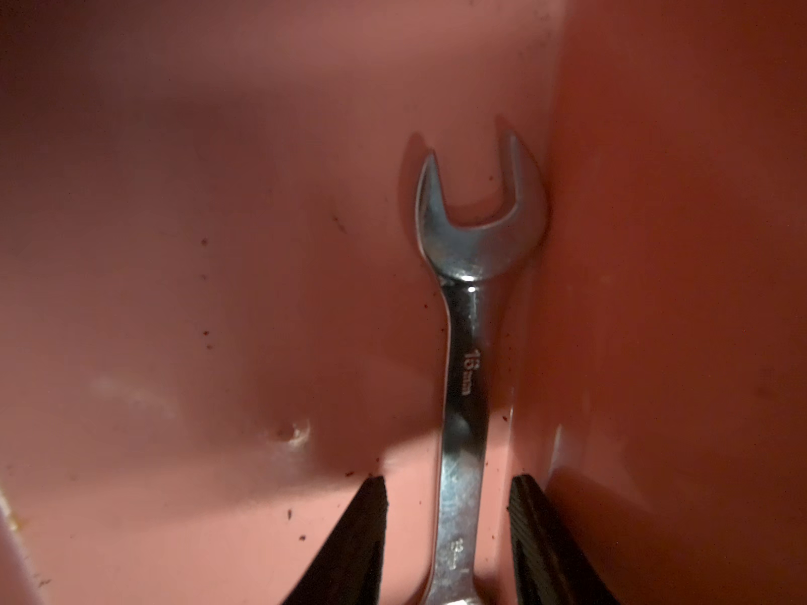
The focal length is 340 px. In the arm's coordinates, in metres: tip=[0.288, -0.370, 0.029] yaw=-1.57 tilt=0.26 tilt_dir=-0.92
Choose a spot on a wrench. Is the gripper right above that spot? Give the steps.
Wrench: pixel (462, 377)
Going straight down, the gripper lands at: (442, 469)
Gap right in the image ≈ 0.006 m
Gap up in the image ≈ 0.028 m
Image right, in the arm's axes = (cos(yaw), sin(yaw)) = (cos(-1.57), sin(-1.57)) = (0.001, -1.000)
Image up, in the arm's axes = (-sin(yaw), cos(yaw)) = (1.000, 0.001)
Move = gap right × image right + gap up × image up = 0.006 × (0.001, -1.000) + 0.028 × (1.000, 0.001) = (0.028, -0.006) m
Goal = tip + move = (0.288, -0.370) + (0.028, -0.006) = (0.316, -0.376) m
Distance to move = √(0.028² + (-0.006)²) = 0.029 m
Lined up (within 0.02 m)? 0.029 ≥ 0.02, so no
